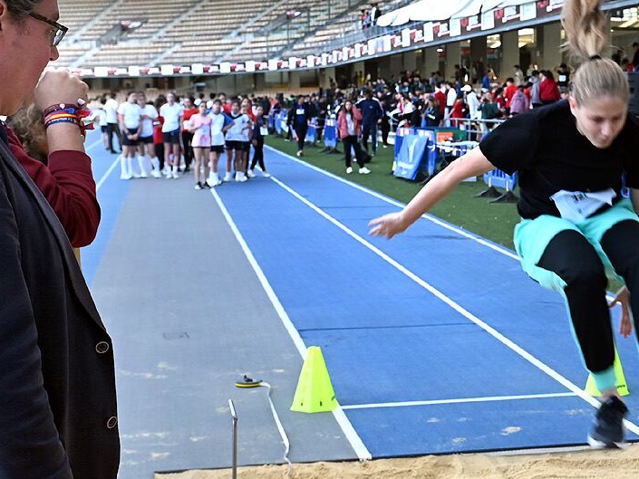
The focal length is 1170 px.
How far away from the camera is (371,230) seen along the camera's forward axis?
15.4ft

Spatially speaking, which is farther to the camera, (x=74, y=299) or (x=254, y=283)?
(x=254, y=283)

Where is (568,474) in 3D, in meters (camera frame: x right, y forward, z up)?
(1.21, 5.59, -1.15)

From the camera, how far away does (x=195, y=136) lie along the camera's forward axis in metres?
25.9

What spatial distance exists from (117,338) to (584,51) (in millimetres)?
5520

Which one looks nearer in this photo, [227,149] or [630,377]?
[630,377]

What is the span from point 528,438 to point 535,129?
202 centimetres

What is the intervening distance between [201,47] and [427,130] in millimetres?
43976

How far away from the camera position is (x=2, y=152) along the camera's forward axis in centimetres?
230

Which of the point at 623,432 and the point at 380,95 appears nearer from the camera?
the point at 623,432

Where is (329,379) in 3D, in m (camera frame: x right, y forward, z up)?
(0.07, 7.50, -0.89)

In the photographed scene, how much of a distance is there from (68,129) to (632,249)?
2.40 metres

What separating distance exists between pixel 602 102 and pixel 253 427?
9.85 feet

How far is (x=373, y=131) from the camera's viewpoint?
106ft

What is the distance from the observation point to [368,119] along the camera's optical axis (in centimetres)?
3198

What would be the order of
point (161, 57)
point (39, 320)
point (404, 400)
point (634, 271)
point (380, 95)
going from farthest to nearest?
point (161, 57) > point (380, 95) > point (404, 400) > point (634, 271) > point (39, 320)

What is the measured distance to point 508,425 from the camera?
260 inches

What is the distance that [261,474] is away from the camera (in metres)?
5.80

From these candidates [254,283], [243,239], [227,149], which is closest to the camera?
[254,283]

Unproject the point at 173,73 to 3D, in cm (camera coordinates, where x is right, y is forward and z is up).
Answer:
(-781, 6572, 904)

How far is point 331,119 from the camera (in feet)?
133

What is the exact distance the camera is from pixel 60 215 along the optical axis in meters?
3.67

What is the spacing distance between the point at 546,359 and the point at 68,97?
18.1 feet
